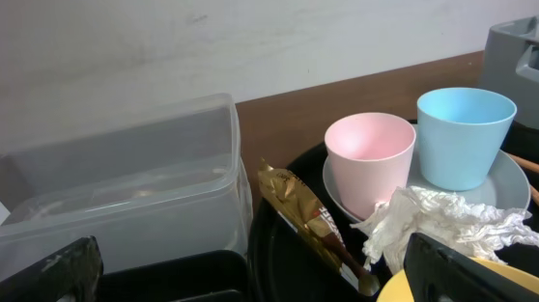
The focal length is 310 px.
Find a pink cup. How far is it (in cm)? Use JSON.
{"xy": [369, 139], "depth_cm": 30.5}
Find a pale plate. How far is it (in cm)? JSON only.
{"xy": [502, 192], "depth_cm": 29.4}
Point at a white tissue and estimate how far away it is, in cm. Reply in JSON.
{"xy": [477, 228], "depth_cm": 21.8}
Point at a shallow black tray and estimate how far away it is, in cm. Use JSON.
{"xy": [298, 286], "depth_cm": 26.3}
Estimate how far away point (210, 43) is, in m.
0.570
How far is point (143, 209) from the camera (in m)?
0.239
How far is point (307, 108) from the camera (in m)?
0.547
